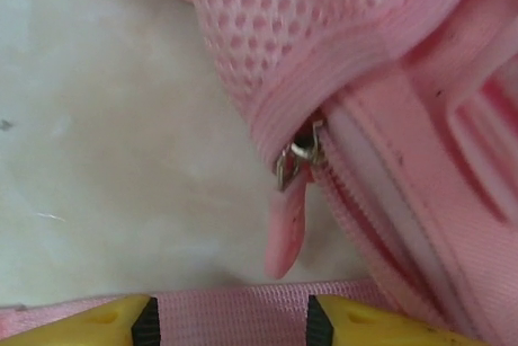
What planar nudge makes the fingers point straight at the flat pink strap at (226, 320) (centimetres)? Number only. Count left and down as positive.
[+0.2, +1.9]
